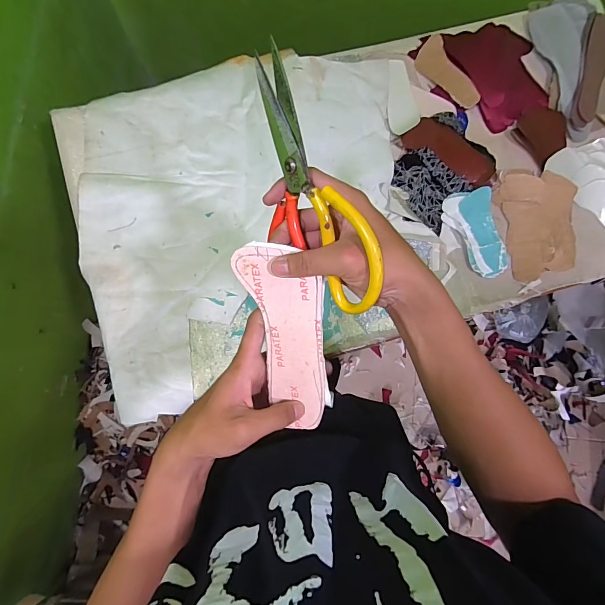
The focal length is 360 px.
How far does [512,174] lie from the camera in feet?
2.366

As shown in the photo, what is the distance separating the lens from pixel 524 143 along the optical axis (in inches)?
29.20

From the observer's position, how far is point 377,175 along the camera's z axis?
2.374ft

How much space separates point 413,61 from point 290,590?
893 millimetres

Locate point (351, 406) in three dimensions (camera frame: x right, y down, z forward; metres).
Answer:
(0.078, 0.168, 0.580)

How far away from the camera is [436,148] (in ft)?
2.347

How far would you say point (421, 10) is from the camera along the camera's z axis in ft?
3.396

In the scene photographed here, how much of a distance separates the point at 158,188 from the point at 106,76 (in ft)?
2.751

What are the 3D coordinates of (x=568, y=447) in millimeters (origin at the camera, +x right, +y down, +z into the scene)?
(1088, 591, 1473)

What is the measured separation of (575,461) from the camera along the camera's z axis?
1476 millimetres

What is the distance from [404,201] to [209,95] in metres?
0.444

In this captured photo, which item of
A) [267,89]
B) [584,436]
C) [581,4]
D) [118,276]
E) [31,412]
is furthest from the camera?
[584,436]

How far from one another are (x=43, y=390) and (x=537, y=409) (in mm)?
1763

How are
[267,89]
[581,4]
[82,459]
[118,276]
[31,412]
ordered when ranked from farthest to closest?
[82,459]
[31,412]
[581,4]
[118,276]
[267,89]

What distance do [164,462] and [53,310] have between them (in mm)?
943

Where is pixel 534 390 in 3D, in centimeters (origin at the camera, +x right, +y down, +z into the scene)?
(94.8, 36.1, 147.0)

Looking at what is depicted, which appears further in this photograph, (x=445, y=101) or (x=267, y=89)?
(x=445, y=101)

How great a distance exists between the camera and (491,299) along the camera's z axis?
73.2 cm

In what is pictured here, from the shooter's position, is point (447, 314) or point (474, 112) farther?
point (474, 112)

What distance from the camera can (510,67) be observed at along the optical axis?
74.6 centimetres

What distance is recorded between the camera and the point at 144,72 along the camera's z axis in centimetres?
133.6

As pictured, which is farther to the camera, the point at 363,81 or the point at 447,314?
the point at 363,81

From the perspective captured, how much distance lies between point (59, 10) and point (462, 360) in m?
1.248
